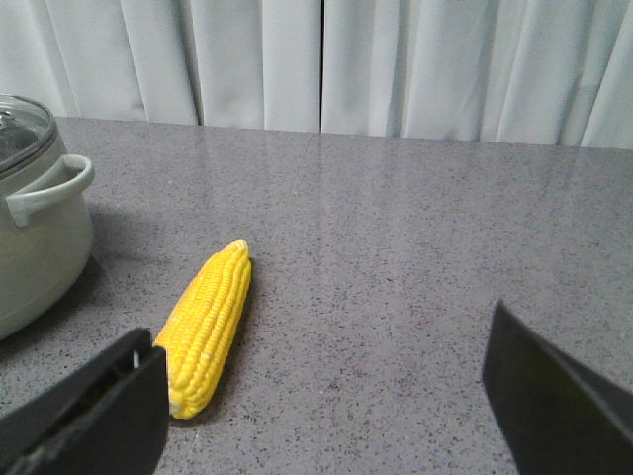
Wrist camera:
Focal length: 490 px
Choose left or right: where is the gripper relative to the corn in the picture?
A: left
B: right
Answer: B
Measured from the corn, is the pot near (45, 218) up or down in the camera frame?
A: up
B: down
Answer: A
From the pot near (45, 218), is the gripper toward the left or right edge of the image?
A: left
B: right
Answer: B
